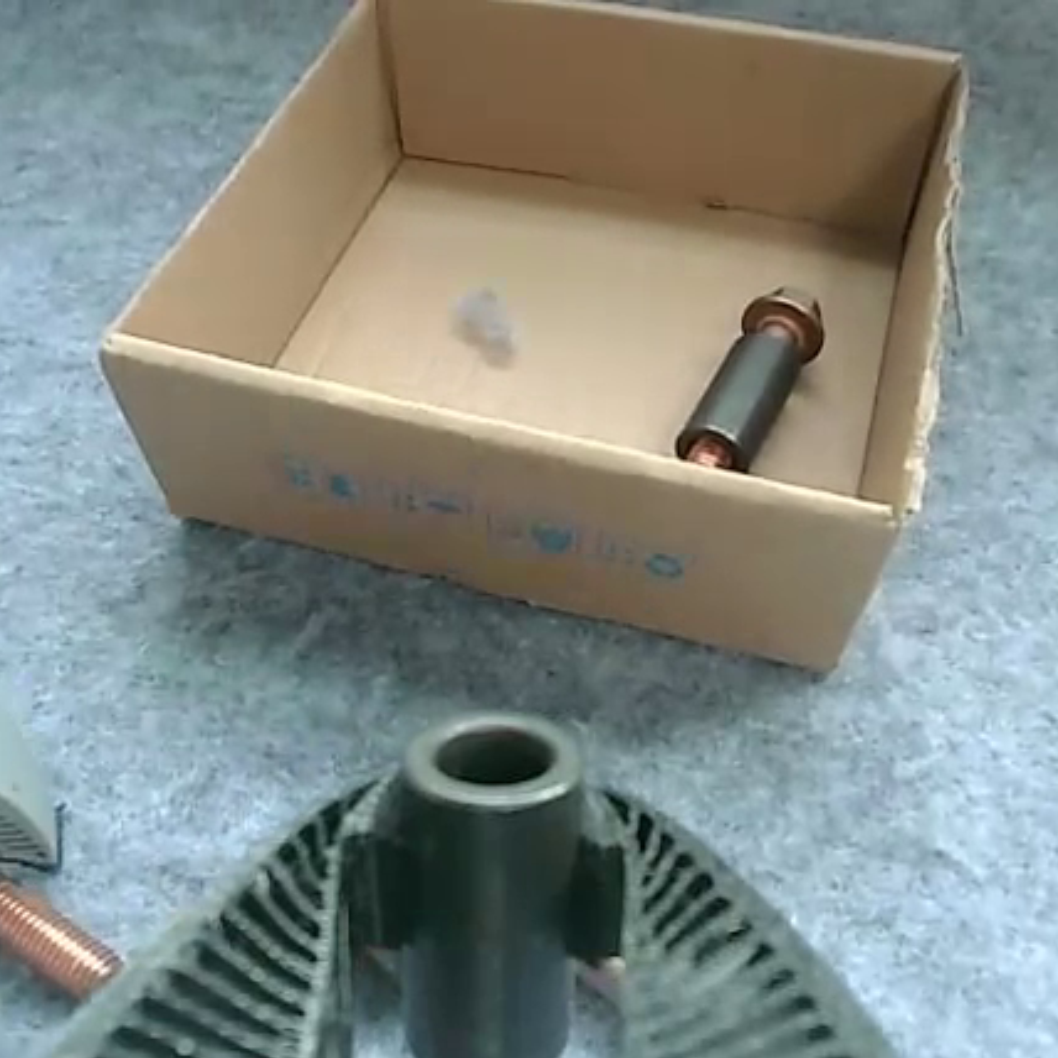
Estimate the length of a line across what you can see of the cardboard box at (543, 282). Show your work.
True size ≈ 15.8 cm
Edges: (209, 204), (938, 374)
Apparent size = √((938 - 209)² + (374 - 204)²) = 749 px
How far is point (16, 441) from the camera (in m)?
0.27
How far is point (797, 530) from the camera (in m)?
0.20
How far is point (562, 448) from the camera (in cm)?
19.8
